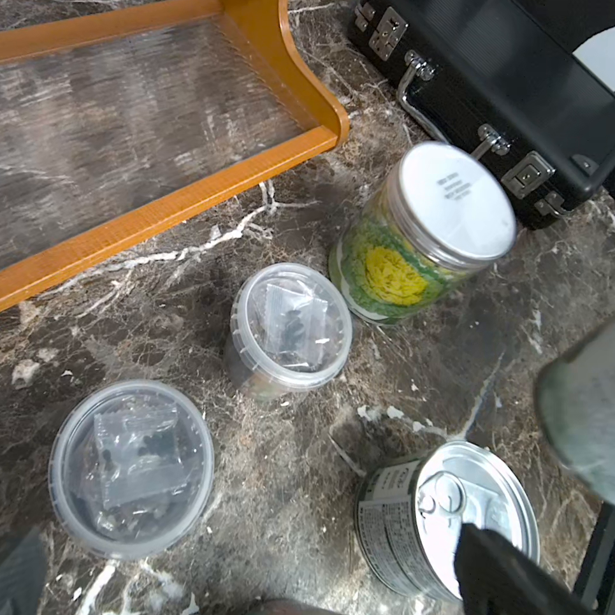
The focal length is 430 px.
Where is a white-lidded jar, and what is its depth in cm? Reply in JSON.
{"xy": [289, 325], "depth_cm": 24.1}
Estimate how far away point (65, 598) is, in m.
0.210
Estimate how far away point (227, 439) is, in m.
0.265
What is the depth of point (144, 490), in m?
0.184
